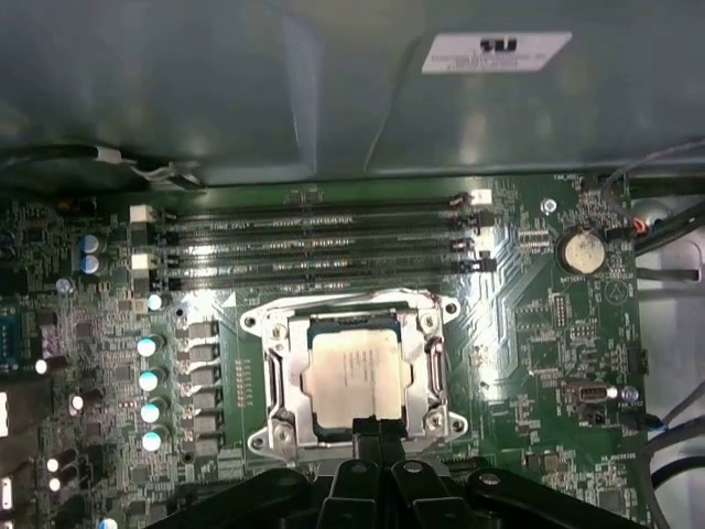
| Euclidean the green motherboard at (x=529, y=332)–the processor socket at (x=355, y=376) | 89 millimeters |
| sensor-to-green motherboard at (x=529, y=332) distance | 214 millimeters |
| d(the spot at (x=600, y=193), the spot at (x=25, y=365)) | 287 millimeters |
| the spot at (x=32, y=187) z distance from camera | 171 millimeters |
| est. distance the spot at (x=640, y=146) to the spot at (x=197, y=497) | 249 millimeters |
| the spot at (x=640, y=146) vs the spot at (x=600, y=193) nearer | the spot at (x=640, y=146) |
